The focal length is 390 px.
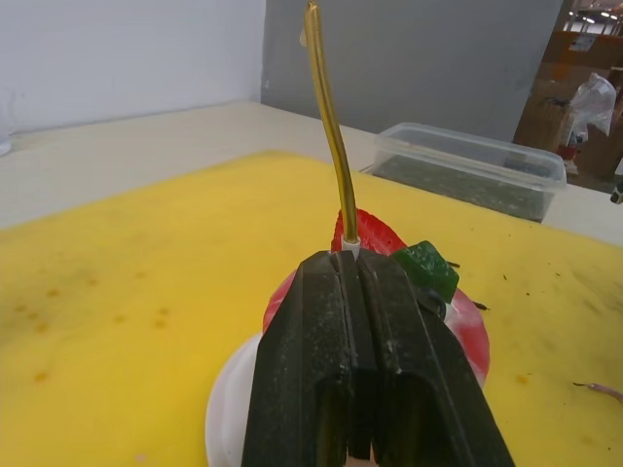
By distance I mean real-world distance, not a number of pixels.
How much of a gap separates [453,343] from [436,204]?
39.5cm

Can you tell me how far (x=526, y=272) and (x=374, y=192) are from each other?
0.602 feet

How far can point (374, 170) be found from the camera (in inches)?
20.06

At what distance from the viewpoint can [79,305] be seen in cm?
23.5

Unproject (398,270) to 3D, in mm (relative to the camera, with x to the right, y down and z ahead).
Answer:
(17, 8, 78)

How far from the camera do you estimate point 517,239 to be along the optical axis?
1.243ft

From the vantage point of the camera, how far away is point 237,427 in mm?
159

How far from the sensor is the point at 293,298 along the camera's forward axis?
69 millimetres

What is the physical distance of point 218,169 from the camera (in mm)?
460

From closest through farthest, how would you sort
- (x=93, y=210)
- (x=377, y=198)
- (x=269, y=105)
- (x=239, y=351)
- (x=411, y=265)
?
1. (x=411, y=265)
2. (x=239, y=351)
3. (x=93, y=210)
4. (x=377, y=198)
5. (x=269, y=105)

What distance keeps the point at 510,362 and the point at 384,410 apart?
20.9cm

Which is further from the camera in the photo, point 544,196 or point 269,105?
point 269,105

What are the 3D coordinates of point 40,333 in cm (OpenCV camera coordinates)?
(-15.2, 5.6, 21.2)

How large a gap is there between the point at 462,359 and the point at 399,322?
0.011 metres

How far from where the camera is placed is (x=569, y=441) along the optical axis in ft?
0.609

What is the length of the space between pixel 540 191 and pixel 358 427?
443mm

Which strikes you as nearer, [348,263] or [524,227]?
[348,263]

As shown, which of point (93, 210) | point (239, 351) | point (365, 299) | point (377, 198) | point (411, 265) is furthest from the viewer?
point (377, 198)

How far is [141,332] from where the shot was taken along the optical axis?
22.0 cm

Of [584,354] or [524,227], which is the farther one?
[524,227]

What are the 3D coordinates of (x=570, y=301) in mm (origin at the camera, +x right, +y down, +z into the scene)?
(200, 52, 295)

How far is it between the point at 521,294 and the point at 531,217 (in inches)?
6.96

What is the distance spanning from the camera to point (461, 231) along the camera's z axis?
0.382 metres
